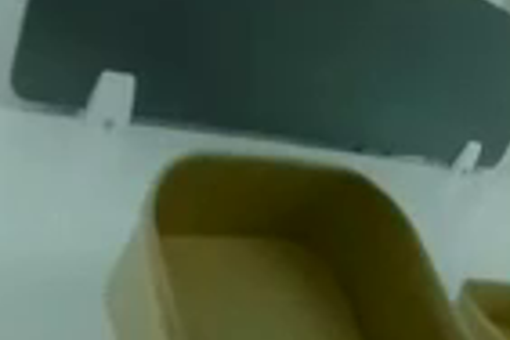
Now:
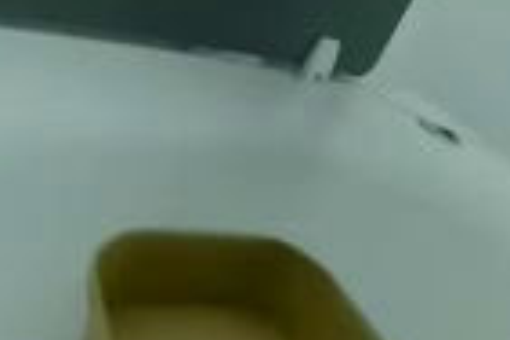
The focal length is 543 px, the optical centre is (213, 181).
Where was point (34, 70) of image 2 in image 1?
hidden
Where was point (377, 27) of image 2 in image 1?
[506, 131]
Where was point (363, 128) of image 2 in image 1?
[495, 207]
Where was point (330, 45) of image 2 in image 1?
[474, 146]
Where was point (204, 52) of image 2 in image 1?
[393, 156]
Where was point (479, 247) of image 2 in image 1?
out of view
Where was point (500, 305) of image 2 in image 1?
out of view
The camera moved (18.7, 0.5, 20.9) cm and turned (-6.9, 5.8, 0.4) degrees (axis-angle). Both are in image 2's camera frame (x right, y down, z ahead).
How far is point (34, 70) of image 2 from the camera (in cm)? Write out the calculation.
In image 1: hidden, so can't triangulate
Estimated depth ≈ 38.9 cm
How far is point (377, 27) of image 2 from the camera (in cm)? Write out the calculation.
In image 1: (506, 131)
Lens distortion: too large to triangulate
Estimated depth ≈ 65.4 cm
